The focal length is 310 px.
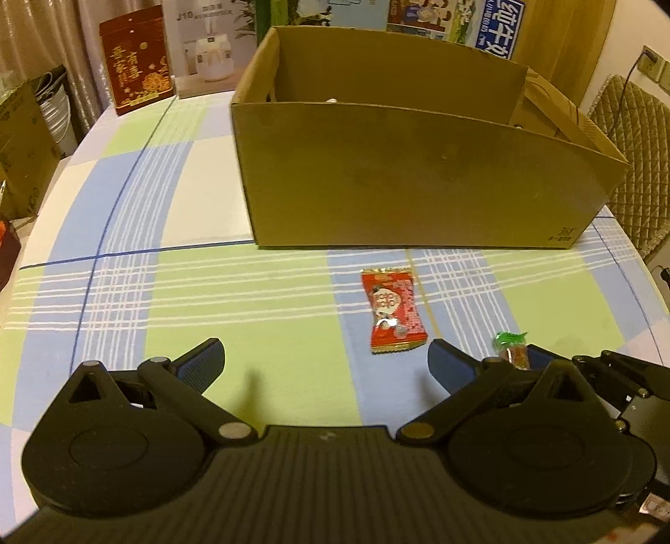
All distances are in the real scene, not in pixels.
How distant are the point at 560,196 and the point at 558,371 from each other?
0.206m

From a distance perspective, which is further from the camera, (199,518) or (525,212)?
(525,212)

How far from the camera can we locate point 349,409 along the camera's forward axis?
0.607 ft

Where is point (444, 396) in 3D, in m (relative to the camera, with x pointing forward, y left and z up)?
(0.192, -0.080, -0.090)

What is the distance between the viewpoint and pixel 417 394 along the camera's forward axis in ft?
0.630

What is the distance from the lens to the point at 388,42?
0.286 meters

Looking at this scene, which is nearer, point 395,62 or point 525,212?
point 525,212

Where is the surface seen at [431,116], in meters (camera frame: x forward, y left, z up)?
(0.157, -0.060, 0.086)

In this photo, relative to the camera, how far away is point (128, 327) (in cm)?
20.7

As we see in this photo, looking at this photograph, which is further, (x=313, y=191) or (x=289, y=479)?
(x=313, y=191)

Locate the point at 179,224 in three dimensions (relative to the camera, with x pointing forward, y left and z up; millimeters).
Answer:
(269, 139, 39)

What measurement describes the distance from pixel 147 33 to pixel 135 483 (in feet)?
1.748

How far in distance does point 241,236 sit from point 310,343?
0.114 metres

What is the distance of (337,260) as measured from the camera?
25.6 centimetres

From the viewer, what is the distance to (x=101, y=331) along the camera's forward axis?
20.1cm

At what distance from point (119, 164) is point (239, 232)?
0.218 m

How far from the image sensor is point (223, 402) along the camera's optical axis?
18.2 centimetres

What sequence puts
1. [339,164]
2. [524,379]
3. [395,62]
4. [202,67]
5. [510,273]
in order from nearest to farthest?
1. [524,379]
2. [339,164]
3. [510,273]
4. [395,62]
5. [202,67]

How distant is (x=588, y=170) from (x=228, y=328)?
314 mm

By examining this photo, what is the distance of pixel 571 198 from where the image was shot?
21.0 centimetres

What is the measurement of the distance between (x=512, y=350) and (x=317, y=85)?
345mm

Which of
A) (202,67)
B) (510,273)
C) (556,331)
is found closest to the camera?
(556,331)

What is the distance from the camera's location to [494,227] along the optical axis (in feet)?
0.797
